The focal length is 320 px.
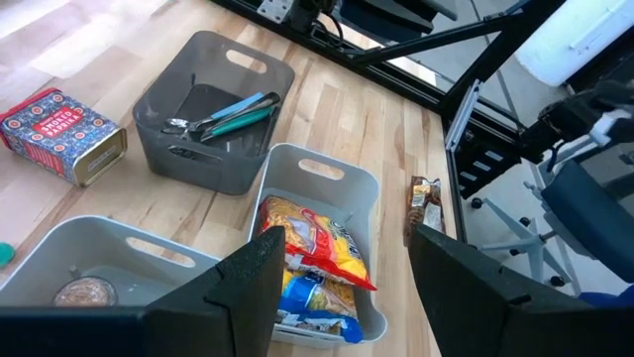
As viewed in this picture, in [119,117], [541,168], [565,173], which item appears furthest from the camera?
[541,168]

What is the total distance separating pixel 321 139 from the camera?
1.681 ft

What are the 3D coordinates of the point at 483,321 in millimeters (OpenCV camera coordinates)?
(34, 29, 66)

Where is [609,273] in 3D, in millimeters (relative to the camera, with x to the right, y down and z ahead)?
(1906, 601, 2089)

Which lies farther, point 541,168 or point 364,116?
point 541,168

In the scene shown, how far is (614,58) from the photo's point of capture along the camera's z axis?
357.1cm

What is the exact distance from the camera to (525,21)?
55.2 cm

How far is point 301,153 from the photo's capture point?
0.373 meters

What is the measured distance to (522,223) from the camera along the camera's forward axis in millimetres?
2006

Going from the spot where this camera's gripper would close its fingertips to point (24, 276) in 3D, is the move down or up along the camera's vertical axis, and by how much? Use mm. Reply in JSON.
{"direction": "down", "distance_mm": 44}

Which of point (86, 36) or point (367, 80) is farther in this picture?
point (367, 80)

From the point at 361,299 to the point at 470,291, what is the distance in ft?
0.891

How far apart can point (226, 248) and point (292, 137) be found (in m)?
0.207

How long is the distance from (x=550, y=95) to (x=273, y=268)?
186.06 inches

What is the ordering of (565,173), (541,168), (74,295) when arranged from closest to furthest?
(74,295), (565,173), (541,168)

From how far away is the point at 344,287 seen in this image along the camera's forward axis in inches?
11.40

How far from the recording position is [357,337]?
25.7 cm

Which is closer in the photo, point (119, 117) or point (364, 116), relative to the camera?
point (119, 117)

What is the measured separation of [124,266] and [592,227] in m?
1.751

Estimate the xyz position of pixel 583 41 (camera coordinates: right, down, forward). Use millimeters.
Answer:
(2908, -1546, 3497)

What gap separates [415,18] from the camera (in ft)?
3.499

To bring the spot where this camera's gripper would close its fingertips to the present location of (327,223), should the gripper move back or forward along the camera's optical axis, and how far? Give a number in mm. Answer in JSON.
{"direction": "forward", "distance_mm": 216}

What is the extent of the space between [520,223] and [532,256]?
0.197 meters

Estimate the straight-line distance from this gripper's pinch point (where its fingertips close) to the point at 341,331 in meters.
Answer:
0.185

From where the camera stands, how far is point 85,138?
0.309 m

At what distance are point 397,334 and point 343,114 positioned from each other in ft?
1.192

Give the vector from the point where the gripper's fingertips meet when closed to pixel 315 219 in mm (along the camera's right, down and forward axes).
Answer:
(-14, 19, 209)
